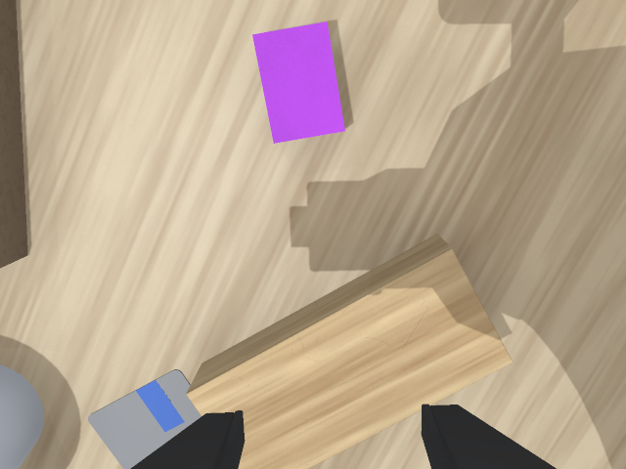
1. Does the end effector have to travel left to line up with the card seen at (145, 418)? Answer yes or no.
yes
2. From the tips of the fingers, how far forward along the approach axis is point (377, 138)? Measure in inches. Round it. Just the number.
5
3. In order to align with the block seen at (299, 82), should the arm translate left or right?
left
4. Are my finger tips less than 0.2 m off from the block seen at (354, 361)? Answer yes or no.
yes
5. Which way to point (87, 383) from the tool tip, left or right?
left
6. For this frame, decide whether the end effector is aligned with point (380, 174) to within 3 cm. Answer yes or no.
no
